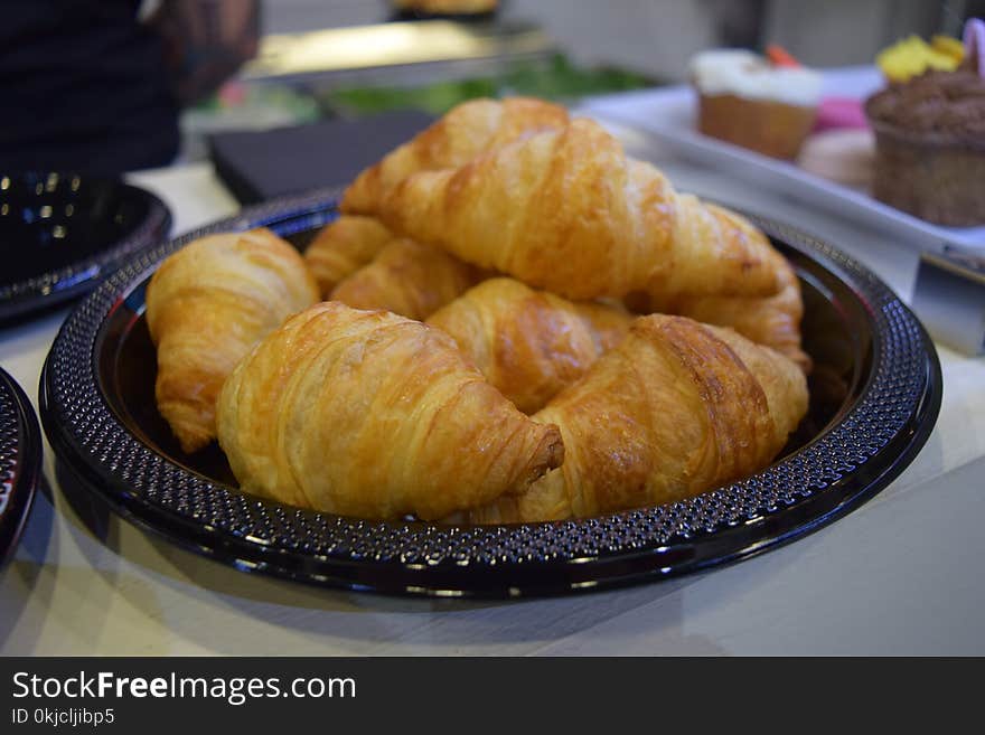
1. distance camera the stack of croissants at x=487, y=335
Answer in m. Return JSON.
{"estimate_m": 0.389}
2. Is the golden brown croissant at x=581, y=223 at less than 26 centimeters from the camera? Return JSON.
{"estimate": false}
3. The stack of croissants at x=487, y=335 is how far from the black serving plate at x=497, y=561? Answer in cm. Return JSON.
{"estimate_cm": 9.7}
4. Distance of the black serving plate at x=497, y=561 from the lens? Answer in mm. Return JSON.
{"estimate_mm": 310}
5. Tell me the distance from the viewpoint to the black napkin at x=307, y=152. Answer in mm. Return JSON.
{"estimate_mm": 621}
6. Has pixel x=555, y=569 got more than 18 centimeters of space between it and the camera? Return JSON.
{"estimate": true}
